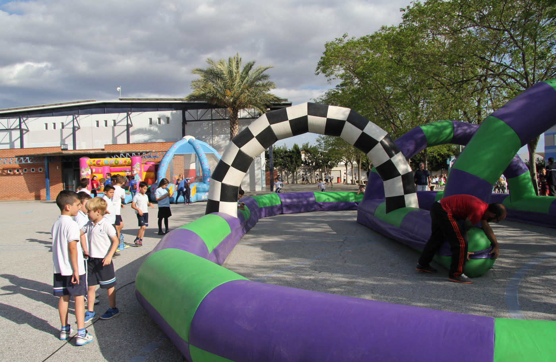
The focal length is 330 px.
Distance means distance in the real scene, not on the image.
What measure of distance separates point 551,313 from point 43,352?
5.00m

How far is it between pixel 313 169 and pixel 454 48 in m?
37.0

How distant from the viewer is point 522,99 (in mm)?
5355

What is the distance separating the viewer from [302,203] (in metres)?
12.8

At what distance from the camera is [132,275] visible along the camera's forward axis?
16.8 ft

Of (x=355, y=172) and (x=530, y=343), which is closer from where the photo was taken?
(x=530, y=343)

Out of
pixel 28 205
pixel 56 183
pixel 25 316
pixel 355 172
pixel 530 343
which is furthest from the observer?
pixel 355 172

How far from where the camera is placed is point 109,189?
6375 millimetres

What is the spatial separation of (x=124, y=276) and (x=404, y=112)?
59.2 feet

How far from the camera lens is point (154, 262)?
349 cm

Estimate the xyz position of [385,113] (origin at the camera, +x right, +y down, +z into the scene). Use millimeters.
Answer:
(6191, -3905, 19203)

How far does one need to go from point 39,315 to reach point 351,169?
43.3 meters

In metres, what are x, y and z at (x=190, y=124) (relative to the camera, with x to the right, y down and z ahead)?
(-7.32, -4.75, 27.77)

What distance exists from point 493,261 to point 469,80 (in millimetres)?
8480

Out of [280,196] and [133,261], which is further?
[280,196]

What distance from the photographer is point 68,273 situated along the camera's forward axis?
10.6ft

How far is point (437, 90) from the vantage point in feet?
42.4

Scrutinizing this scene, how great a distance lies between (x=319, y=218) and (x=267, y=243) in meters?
3.93

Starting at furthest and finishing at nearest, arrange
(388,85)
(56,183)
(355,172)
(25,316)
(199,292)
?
(355,172) > (56,183) > (388,85) > (25,316) > (199,292)

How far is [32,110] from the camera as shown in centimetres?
3100

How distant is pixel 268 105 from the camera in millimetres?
26422

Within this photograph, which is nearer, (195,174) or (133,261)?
(133,261)

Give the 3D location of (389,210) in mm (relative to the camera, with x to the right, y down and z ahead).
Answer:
(2463, 652, 7367)
